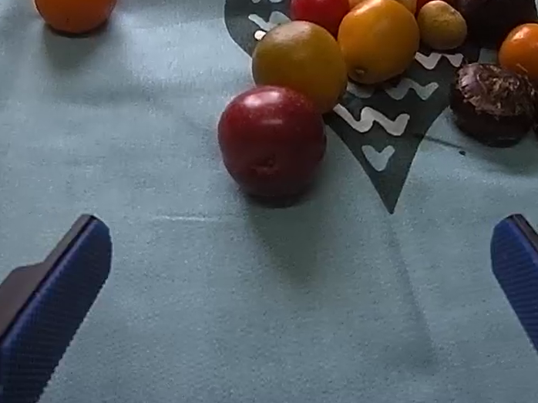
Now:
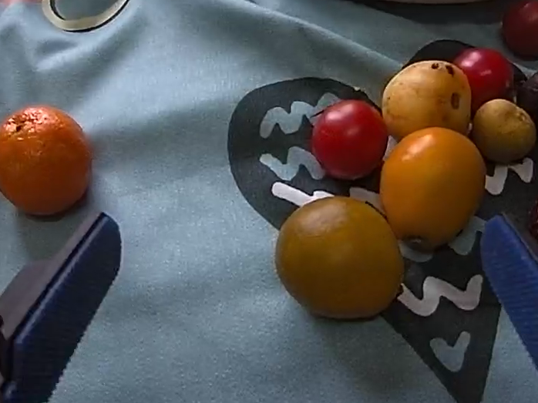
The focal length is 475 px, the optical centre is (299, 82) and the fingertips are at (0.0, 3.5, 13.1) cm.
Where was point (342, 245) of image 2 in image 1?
[305, 46]
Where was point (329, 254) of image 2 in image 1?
[293, 53]
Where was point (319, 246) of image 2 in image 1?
[288, 44]
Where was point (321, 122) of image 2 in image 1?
out of view
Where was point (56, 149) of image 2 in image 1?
out of view
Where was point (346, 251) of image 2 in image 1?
[306, 53]
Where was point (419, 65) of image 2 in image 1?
out of view
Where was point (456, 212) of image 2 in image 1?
[392, 56]
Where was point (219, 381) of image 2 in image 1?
[192, 149]
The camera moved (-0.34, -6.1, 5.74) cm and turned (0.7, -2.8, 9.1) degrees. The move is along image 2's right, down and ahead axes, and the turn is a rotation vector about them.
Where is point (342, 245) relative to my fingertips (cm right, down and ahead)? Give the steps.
Same point in image 1: (305, 46)
Lens distortion: small
Without the rotation = (305, 46) rotated by (-0.7, 2.8, -9.1) degrees = (323, 49)
Parallax in y = 49 − 245 = -196 px
Pixels from centre = 49 − 82 = -33 px
Depth = (focal length × move down − pixels from centre × move ahead) / parallax = (475 × (-6.1) − (-33) × 5.74) / (-196) = (-2897.5 − (-189.42)) / (-196) = -2708.08 / (-196) = 13.8 cm
Right of the camera ≈ 1.3 cm
Down from the camera ≈ 4.9 cm
From the fingertips = (right, down, depth) − fingertips = (1.3, 4.9, 13.8) − (0.0, 3.5, 13.1) = (1.3, 1.4, 0.7) cm
Between the fingers? maybe
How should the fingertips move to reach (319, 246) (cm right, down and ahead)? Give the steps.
Same point in image 1: (288, 44)
Lens distortion: small
Without the rotation = (288, 44) rotated by (-0.7, 2.8, -9.1) degrees = (306, 50)
Parallax in y = 50 − 246 = -196 px
Pixels from centre = 50 − 82 = -32 px
Depth = (focal length × move down − pixels from centre × move ahead) / parallax = (475 × (-6.1) − (-32) × 5.74) / (-196) = (-2897.5 − (-183.68)) / (-196) = -2713.82 / (-196) = 13.8 cm
Right of the camera ≈ 0.6 cm
Down from the camera ≈ 5.0 cm
From the fingertips = (right, down, depth) − fingertips = (0.6, 5.0, 13.8) − (0.0, 3.5, 13.1) = (0.6, 1.5, 0.7) cm
Between the fingers? maybe
